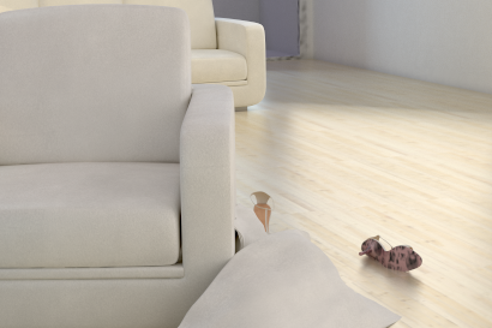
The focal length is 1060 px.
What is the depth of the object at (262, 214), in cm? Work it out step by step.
Edge pixels: (260, 191), (266, 233)
Real span ≈ 15.2 cm
Apparent span = √((266 − 260)² + (233 − 191)²) = 42 px
Depth = focal length × real span / apparent span = 1060 × 15.2 / 42 = 383.6 cm
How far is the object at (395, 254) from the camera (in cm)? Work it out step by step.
Edge pixels: (361, 245), (421, 264)
Real span ≈ 20.3 cm
Apparent span = √((421 − 361)² + (264 − 245)²) = 63 px
Depth = focal length × real span / apparent span = 1060 × 20.3 / 63 = 341.6 cm
